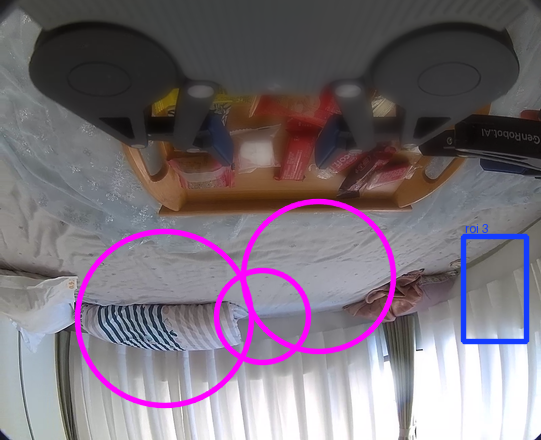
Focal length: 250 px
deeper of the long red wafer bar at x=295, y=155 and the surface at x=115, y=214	surface at x=115, y=214
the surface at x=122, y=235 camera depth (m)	0.349
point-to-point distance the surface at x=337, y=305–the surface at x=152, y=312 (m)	1.037
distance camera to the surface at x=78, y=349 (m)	1.168
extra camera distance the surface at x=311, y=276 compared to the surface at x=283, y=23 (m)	0.718
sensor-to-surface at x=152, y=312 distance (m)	1.001
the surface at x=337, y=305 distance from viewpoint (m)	1.437
